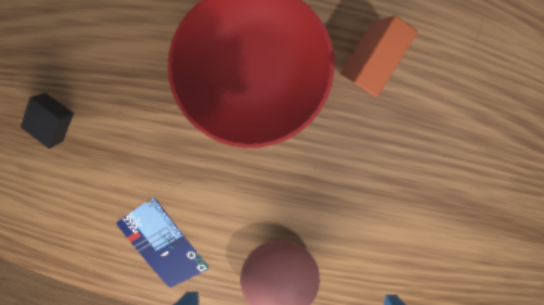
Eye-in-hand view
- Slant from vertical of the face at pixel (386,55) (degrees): 90
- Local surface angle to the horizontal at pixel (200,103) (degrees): 47
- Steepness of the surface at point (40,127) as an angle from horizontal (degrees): 0
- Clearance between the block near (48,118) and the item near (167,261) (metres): 0.091
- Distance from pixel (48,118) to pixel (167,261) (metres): 0.172
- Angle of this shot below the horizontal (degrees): 73
